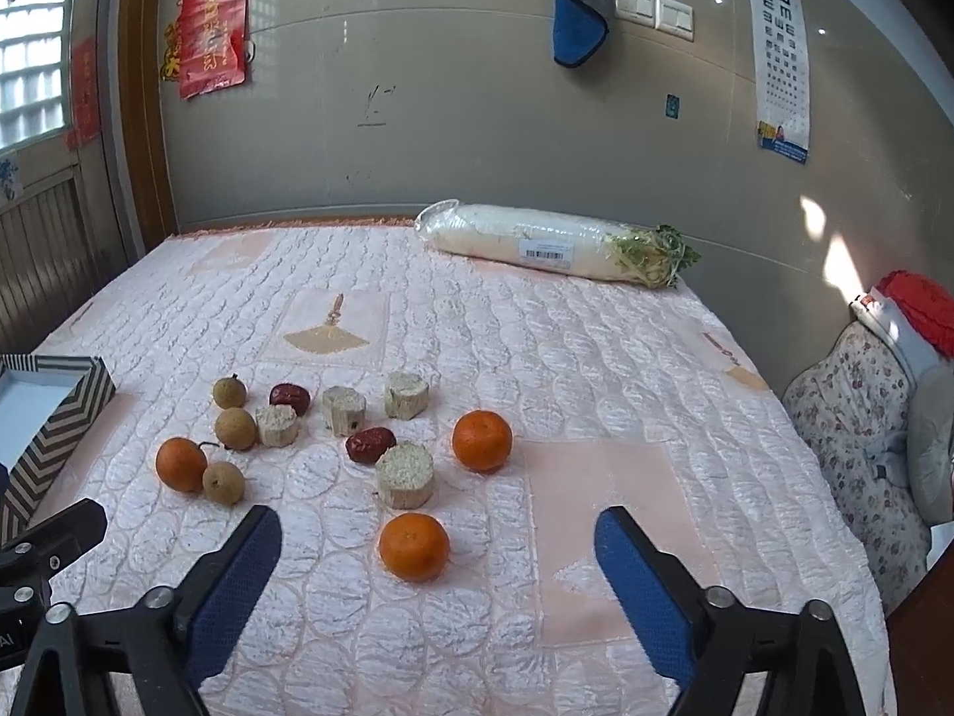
Of the small orange at pixel x=415, y=546 and the tan round fruit at pixel x=235, y=429, the more distant from the viewpoint is the tan round fruit.
Measured across, the small orange at pixel x=415, y=546 comes to 1.3 inches.
